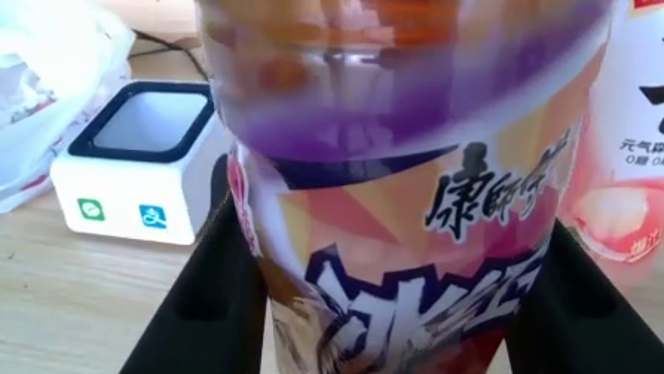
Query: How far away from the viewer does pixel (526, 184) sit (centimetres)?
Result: Around 7.1 cm.
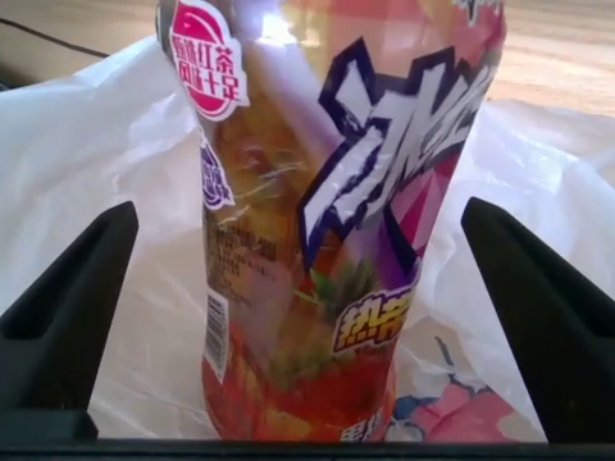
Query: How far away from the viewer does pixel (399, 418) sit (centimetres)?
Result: Around 16.0 cm.
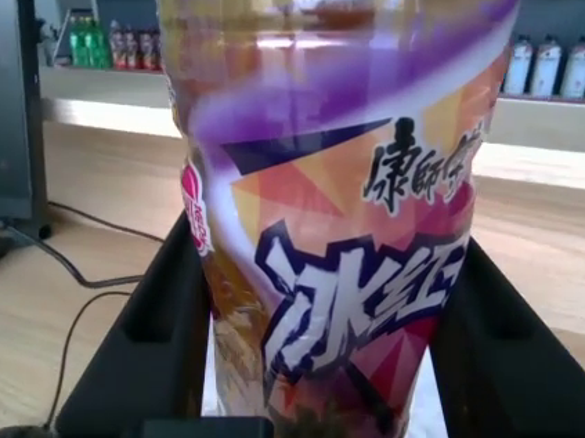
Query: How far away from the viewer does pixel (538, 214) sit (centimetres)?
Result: Around 35.9 cm.
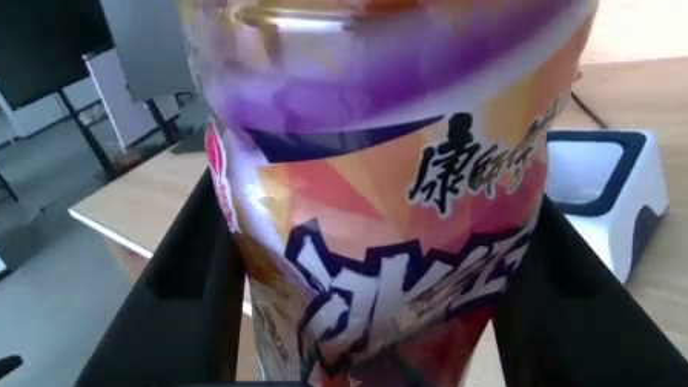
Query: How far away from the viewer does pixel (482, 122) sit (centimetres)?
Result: Around 6.6 cm.
